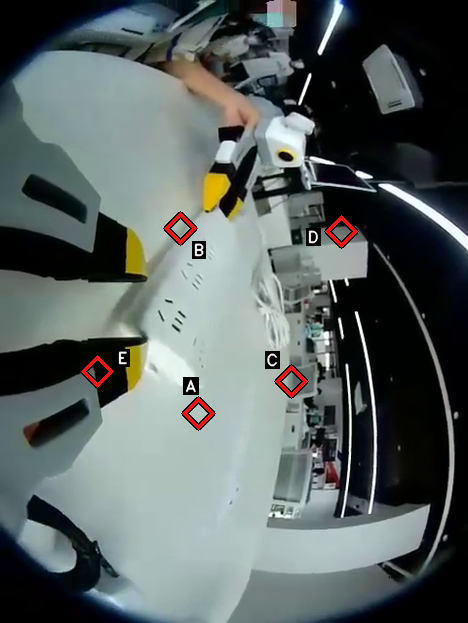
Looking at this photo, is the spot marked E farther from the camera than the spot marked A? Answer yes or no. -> No
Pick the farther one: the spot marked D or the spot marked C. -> spot marked D
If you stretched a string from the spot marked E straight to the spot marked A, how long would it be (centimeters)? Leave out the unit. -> 17.4
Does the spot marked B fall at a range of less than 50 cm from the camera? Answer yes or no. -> Yes
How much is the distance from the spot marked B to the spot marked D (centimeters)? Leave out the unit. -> 517.6
